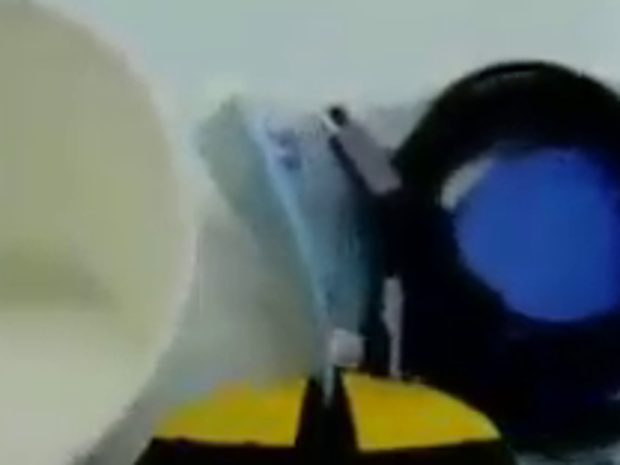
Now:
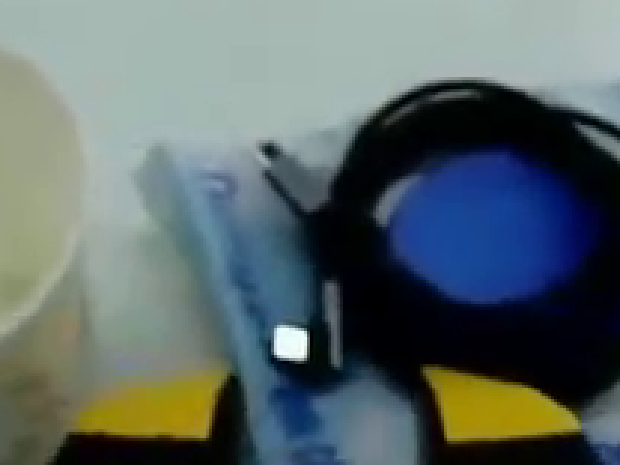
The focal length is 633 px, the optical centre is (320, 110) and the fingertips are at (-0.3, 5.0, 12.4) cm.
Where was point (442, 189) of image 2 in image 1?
[509, 182]
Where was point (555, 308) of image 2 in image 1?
out of view
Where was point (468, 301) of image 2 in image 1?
[531, 316]
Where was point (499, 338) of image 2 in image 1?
[560, 364]
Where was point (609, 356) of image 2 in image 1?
out of view
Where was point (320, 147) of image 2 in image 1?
[389, 119]
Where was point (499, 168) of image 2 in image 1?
[568, 166]
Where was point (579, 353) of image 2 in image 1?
out of view
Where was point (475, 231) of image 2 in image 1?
[539, 235]
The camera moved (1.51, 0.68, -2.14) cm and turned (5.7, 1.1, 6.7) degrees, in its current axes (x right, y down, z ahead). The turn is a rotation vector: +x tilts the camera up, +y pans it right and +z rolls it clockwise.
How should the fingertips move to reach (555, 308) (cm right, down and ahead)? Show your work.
Match in image 1: out of view, so can't triangulate
Depth ≈ 15.4 cm
Right of the camera ≈ 6.2 cm
Down from the camera ≈ 5.3 cm
From the fingertips = (right, down, depth) - fingertips = (6.2, 5.3, 15.4) - (-0.3, 5.0, 12.4) = (6.5, 0.3, 3.0) cm
Between the fingers? no
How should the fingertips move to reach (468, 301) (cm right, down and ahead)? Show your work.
Match in image 1: (531, 316)
Lens distortion: too large to triangulate
Depth ≈ 15.2 cm
Right of the camera ≈ 3.7 cm
Down from the camera ≈ 4.9 cm
From the fingertips = (right, down, depth) - fingertips = (3.7, 4.9, 15.2) - (-0.3, 5.0, 12.4) = (4.0, -0.1, 2.8) cm
Between the fingers? no
